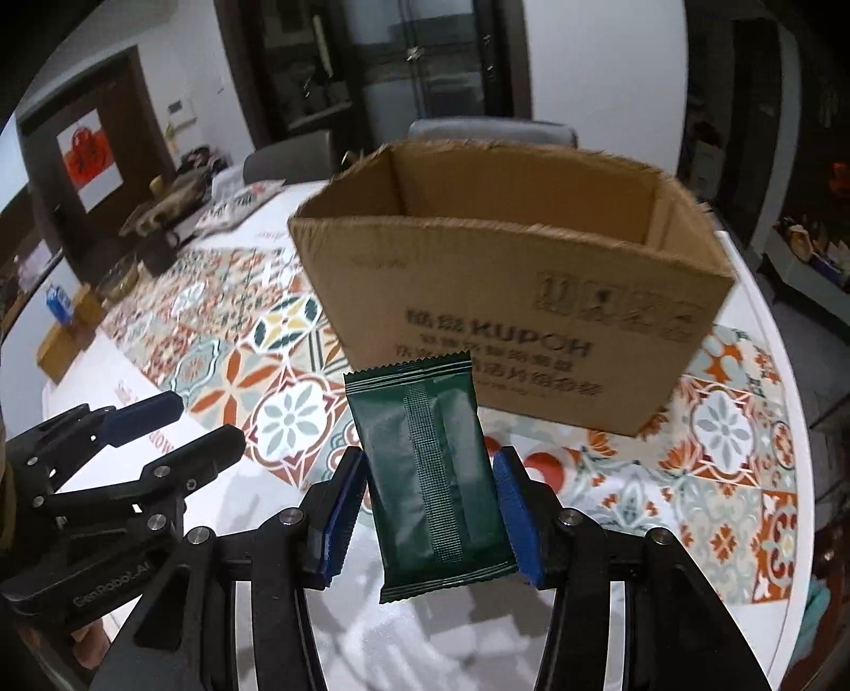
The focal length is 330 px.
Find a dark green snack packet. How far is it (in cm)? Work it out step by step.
Location: (432, 488)
Opposite edges: (369, 487), (489, 463)
Apparent span = √((489 − 369)² + (487 − 463)²) = 122 px
Real span ≈ 4.4 cm
Distance = focal length × real span ÷ apparent span = 330 × 4.4 ÷ 122 = 11.9 cm
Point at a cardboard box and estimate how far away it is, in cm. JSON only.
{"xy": [583, 277], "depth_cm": 12.3}
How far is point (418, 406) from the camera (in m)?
0.122
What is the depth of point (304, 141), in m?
0.713
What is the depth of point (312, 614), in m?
0.160
